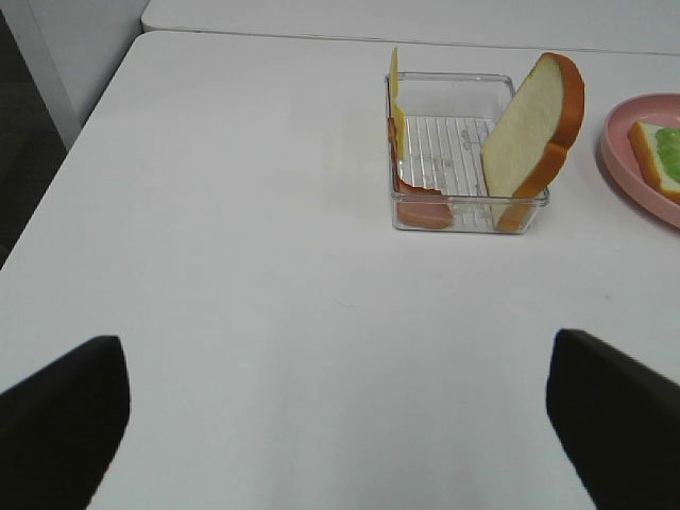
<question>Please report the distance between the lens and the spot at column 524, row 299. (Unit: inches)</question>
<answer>17.0 inches</answer>
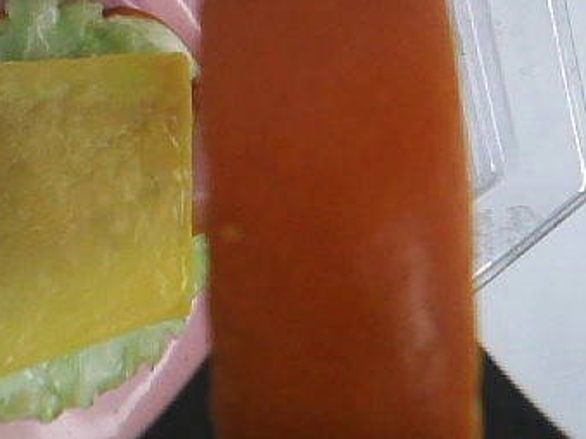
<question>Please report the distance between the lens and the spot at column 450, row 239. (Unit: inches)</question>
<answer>2.4 inches</answer>
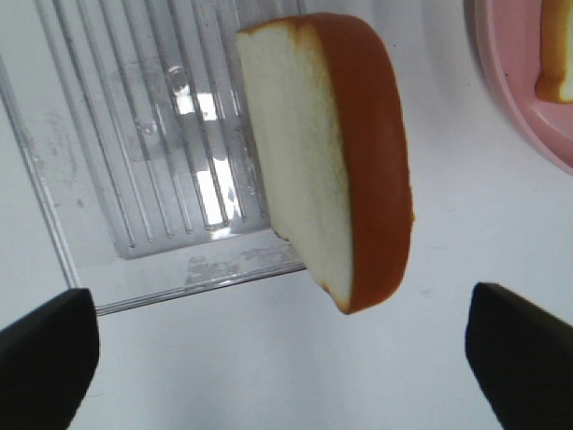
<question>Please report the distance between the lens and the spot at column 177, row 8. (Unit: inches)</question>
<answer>9.2 inches</answer>
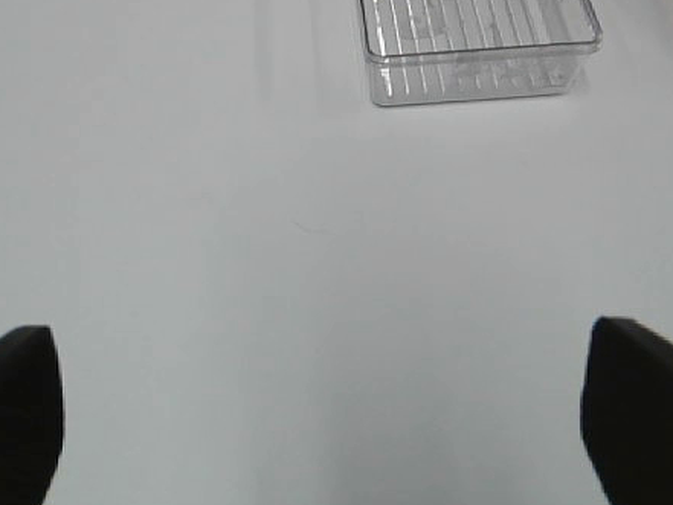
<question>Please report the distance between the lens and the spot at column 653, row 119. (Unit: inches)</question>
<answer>17.5 inches</answer>
